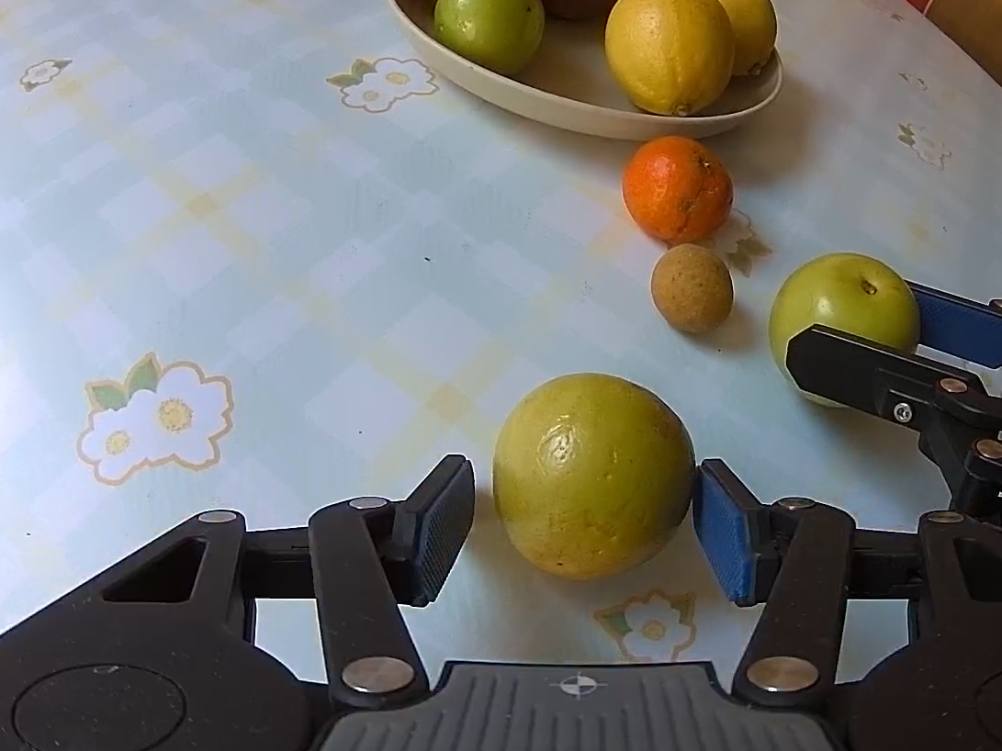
Prompt: Does the pale blue flowered cloth at x=163, y=204 appear somewhere other than left of the photo's centre?
Response: no

Prompt: Suppose a radar at the camera lens pinged once. Would the echo off the tangerine at x=679, y=190 arrive before the echo off the yellow-green citrus fruit at x=591, y=476?
Response: no

Prompt: Suppose the pale blue flowered cloth at x=163, y=204 and a cup placed at the exact middle of the image trade positions. Which way does the cup travel, left or right?
Response: left

